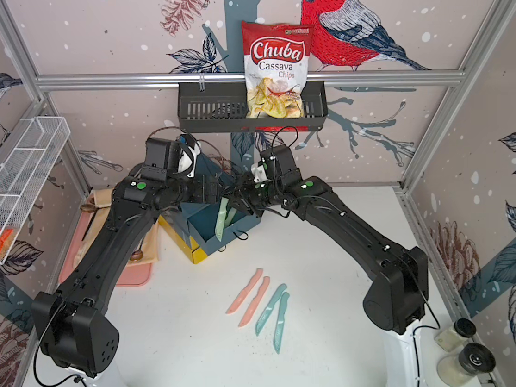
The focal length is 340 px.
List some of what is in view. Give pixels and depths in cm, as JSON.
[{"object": "Chuba cassava chips bag", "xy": [276, 55], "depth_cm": 83.3}, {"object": "orange item in shelf", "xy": [1, 246], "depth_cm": 66.8}]
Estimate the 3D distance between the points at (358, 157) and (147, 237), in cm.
79.5
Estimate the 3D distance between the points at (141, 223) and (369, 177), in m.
0.986
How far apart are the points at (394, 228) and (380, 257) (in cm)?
64.7
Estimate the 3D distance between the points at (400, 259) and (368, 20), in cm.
65.9
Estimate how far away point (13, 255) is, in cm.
88.4
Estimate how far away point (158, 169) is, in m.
0.613
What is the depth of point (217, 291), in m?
0.966
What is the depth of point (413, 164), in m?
1.204
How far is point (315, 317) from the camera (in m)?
0.906
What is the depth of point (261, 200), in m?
0.759
